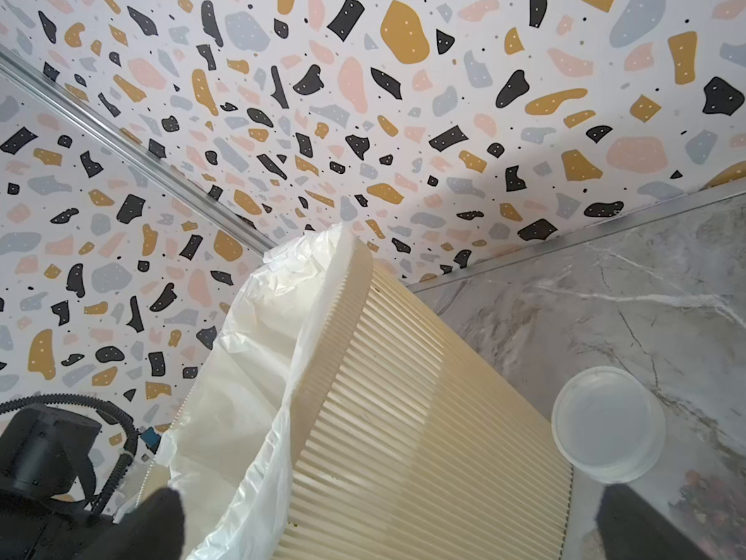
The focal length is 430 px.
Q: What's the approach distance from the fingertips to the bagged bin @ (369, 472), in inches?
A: Something like 4.7 in.
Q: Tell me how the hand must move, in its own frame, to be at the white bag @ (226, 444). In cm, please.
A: Measured from the fingertips in the gripper's frame, the white bag @ (226, 444) lies 16.6 cm to the left, 24.5 cm down and 23.8 cm forward.
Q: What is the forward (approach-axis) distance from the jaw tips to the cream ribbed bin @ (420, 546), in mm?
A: 114 mm more.
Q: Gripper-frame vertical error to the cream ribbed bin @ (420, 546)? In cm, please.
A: Shift 19.5 cm down.
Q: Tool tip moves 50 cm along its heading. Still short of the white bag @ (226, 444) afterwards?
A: No
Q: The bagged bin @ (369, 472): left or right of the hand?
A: Left.
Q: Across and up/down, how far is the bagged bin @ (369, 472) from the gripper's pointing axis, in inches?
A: Shift 0.6 in to the left and 5.3 in down.
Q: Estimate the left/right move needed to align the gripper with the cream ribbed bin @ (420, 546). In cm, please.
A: About 1.7 cm to the right.
